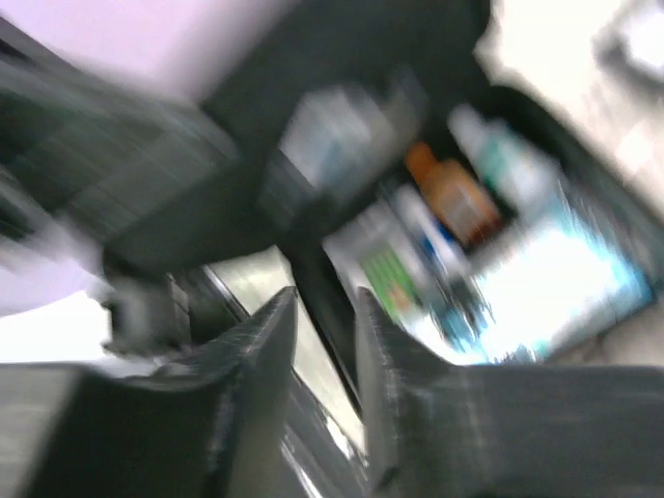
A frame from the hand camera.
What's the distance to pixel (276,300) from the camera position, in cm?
roughly 12.9 cm
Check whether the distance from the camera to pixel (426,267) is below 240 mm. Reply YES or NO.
NO
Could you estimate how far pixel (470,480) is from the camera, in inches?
roughly 1.2 in
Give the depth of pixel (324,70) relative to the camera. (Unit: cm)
roughly 19.3 cm
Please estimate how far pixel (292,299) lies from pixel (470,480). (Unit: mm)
roughly 110 mm
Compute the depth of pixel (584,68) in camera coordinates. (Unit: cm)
roughly 36.1 cm
